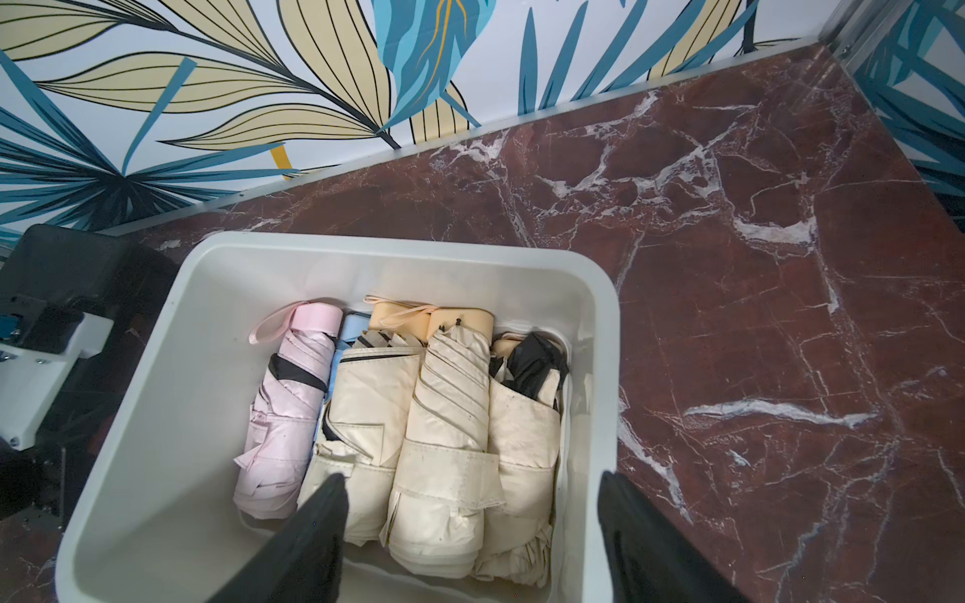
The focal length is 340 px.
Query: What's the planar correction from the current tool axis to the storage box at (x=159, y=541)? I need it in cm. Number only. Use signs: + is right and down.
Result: -20.7, 14.4
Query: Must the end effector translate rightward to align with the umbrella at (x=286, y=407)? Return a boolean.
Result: False
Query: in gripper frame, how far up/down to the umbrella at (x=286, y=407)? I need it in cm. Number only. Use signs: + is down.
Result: 10.3
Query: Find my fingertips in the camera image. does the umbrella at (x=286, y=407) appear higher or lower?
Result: Higher
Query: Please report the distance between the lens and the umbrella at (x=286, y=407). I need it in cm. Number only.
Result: 26.5
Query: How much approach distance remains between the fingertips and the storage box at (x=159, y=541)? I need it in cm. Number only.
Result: 6.7
